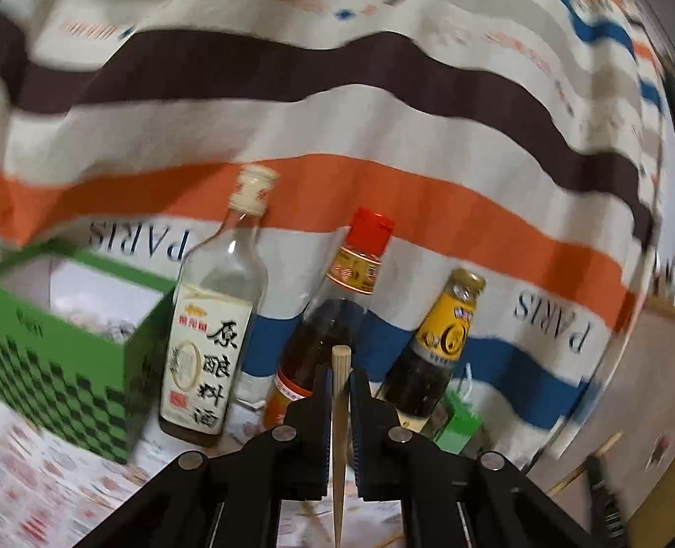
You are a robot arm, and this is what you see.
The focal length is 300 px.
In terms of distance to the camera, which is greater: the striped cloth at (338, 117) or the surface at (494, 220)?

surface at (494, 220)

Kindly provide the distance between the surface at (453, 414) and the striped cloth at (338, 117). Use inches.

12.2

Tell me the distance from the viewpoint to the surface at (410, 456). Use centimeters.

6.6

